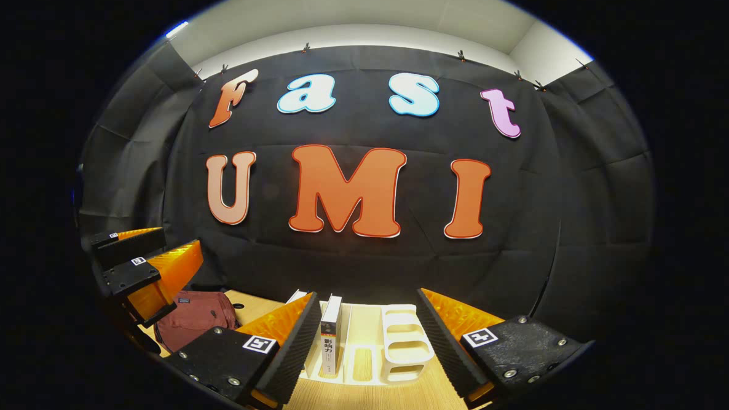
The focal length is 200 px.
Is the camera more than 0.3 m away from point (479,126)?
yes
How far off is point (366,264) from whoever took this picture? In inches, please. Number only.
25.2
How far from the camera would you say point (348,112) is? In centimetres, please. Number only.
62.1
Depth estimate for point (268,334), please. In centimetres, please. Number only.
7.7
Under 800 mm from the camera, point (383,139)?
yes
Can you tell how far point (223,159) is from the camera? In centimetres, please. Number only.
62.6
